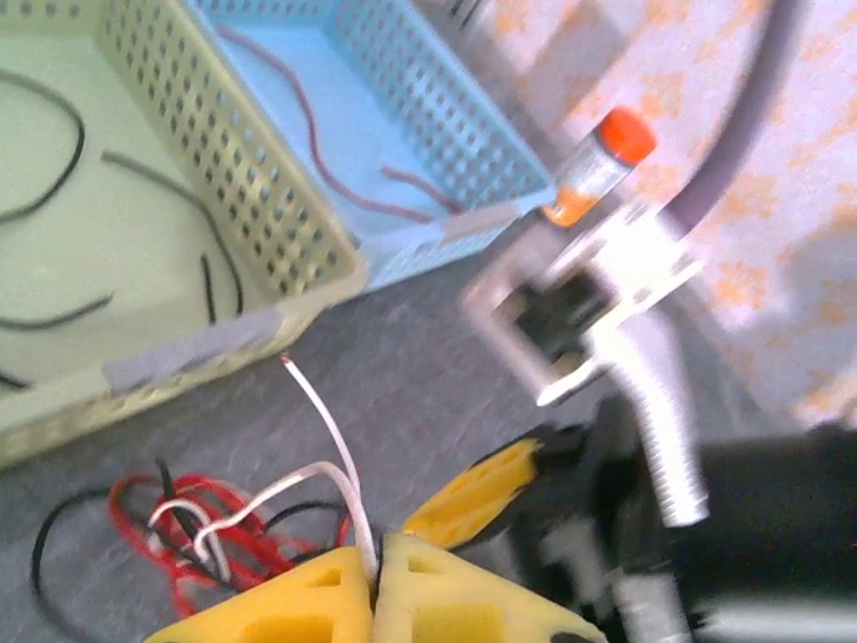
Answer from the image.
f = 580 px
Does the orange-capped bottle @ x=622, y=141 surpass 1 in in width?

Yes

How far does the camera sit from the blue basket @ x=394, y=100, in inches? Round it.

20 in

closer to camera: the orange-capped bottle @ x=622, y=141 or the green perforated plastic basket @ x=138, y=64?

The green perforated plastic basket

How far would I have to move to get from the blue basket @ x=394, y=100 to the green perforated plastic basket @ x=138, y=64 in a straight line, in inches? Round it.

9 in

